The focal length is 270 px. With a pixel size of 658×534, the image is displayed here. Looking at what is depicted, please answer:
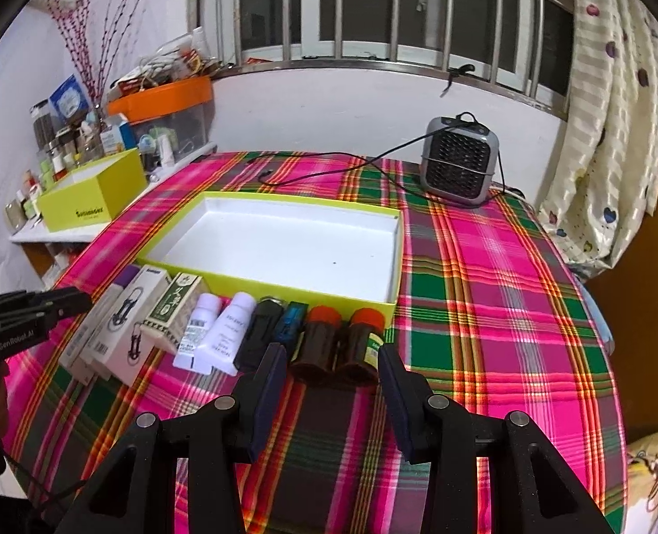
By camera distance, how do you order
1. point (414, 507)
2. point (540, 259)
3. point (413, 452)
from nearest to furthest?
point (413, 452)
point (414, 507)
point (540, 259)

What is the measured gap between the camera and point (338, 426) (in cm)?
16.7

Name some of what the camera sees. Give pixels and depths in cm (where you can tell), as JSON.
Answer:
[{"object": "curtain", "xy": [604, 128]}, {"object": "small grey heater", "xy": [459, 164], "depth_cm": 36.6}, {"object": "flashlight box", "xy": [128, 329], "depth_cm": 17.7}, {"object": "shallow yellow-green tray", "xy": [275, 286], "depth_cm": 22.6}, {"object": "black cable", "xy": [337, 171]}]

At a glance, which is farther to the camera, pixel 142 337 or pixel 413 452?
pixel 142 337

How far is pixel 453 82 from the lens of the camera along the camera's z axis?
21.58 inches

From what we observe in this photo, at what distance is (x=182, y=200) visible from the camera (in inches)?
16.63

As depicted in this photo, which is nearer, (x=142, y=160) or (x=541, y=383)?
(x=541, y=383)

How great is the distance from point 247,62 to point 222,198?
60.7 cm

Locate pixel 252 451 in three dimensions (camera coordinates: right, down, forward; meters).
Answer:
(-0.021, 0.050, 0.061)

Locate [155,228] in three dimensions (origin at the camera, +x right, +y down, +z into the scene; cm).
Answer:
(-26.4, -6.0, 35.7)

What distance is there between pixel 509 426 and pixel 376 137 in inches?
29.56

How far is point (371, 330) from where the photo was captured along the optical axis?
194 millimetres

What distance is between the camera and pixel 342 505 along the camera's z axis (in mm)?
124

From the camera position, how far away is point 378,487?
0.133m

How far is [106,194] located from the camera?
1.205 feet

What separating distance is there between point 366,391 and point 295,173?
0.407 metres

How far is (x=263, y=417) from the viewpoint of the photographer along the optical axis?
7.4cm

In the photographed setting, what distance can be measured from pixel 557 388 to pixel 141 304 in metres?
0.379
